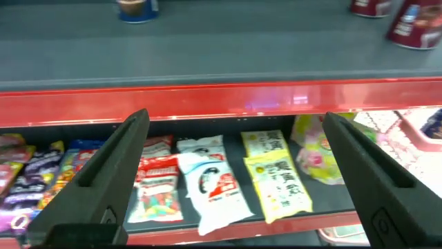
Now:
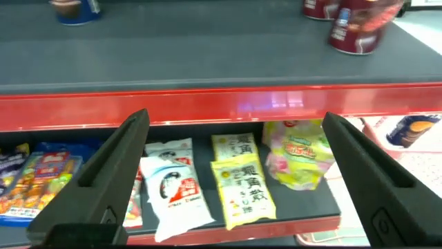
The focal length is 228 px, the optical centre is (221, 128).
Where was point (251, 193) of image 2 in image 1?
[287, 187]
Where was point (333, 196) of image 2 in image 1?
hidden
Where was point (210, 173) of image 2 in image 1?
[244, 168]
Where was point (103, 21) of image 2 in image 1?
[162, 19]
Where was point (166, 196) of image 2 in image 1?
[205, 191]
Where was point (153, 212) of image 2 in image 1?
[193, 207]
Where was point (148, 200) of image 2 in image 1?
[187, 195]
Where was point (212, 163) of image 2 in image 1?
[245, 159]
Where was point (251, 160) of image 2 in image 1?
[282, 155]
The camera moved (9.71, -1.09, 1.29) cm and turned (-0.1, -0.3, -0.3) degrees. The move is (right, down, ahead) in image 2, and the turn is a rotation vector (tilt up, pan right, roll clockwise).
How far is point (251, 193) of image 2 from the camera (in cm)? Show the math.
Same point in image 1: (287, 187)
Lens distortion: small
With the camera's turn undone = (287, 187) rotated by (0.1, 0.3, 0.3) degrees = (288, 187)
Shift in x = 288 - 251 = 37 px
Pixels from centre = 288 - 221 = 67 px
Depth = (focal length * move right - pixels from centre * move ahead) / shift = (228 * 9.71 - 67 * 1.29) / 37 = (2213.88 - 86.43) / 37 = 2127.45 / 37 = 57.5 cm
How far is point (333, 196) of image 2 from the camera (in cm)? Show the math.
Same point in image 1: hidden, so can't triangulate
Depth by eye ~ 63.0 cm
